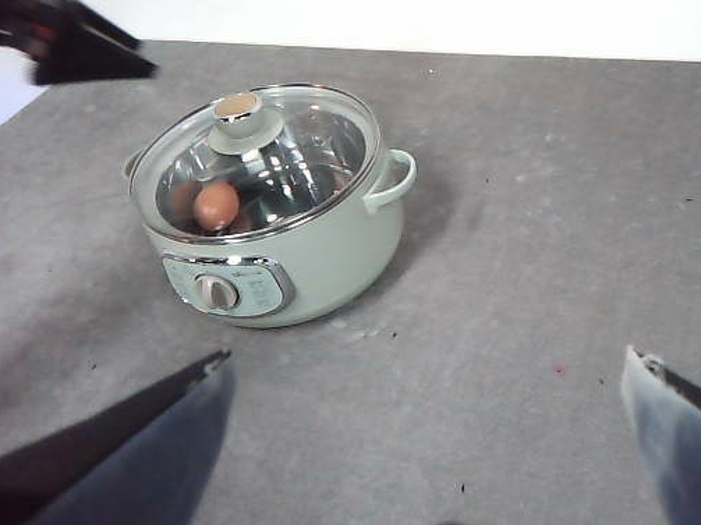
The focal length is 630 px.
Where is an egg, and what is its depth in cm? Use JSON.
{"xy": [215, 204], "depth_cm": 63.6}
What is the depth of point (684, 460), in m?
0.11
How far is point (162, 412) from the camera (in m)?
0.10
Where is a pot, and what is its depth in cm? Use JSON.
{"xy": [297, 269], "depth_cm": 54.7}
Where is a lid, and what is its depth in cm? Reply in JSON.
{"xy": [286, 144], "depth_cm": 66.1}
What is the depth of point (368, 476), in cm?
50.4
